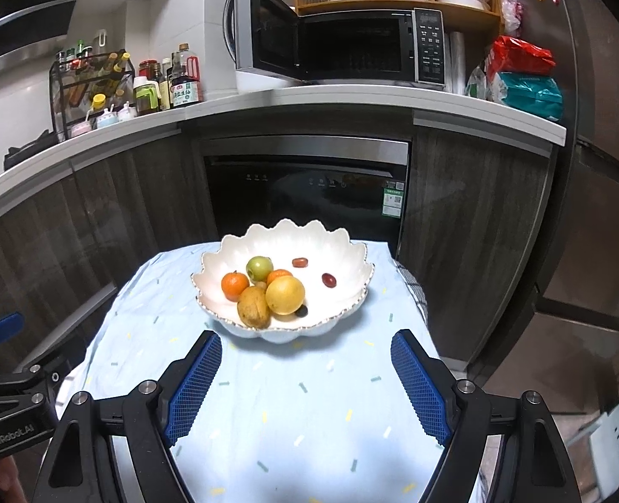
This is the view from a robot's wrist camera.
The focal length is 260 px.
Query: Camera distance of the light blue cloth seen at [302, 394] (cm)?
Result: 28.1 cm
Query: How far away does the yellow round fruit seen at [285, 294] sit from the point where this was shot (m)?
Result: 0.357 m
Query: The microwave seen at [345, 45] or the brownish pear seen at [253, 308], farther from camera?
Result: The microwave
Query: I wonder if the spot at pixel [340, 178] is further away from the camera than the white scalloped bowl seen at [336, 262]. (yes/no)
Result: Yes
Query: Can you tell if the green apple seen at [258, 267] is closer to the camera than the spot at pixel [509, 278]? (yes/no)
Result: Yes
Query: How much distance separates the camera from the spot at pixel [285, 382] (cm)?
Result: 29.7 cm
